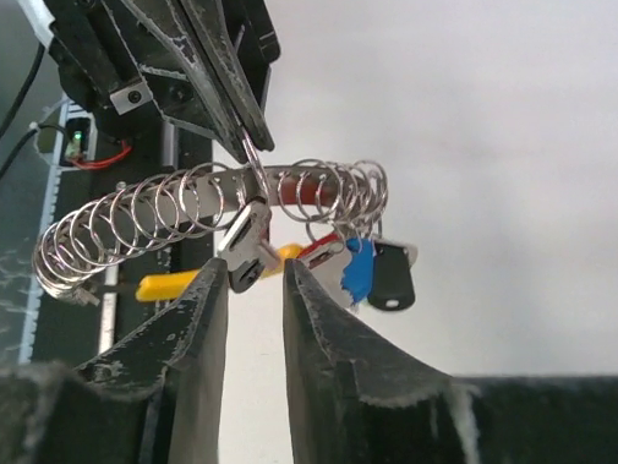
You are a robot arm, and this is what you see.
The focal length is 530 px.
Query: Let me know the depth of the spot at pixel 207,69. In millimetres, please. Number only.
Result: 173
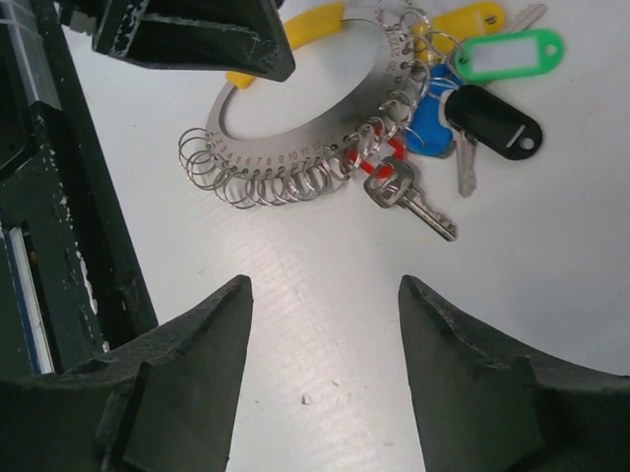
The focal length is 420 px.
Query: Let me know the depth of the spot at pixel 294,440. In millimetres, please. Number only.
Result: 215
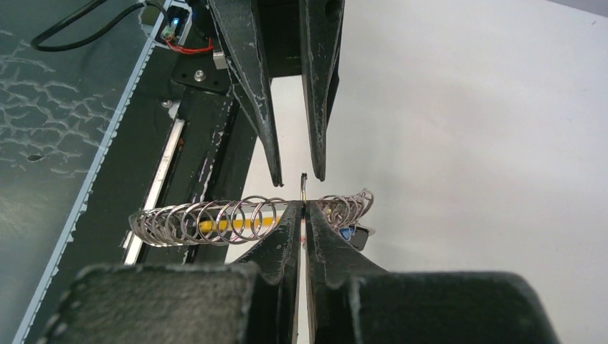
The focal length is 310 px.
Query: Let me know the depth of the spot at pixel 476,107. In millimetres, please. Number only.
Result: 451
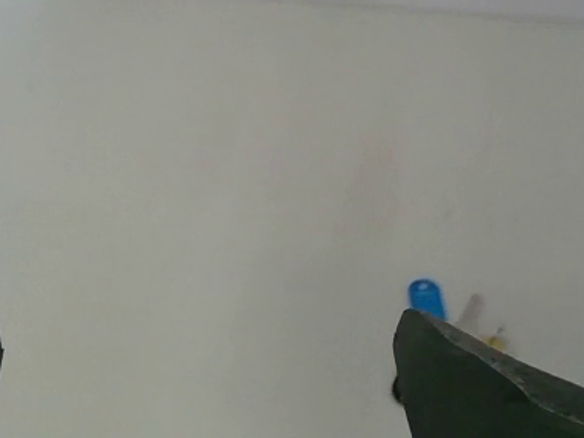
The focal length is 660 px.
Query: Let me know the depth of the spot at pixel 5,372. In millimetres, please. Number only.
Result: 438
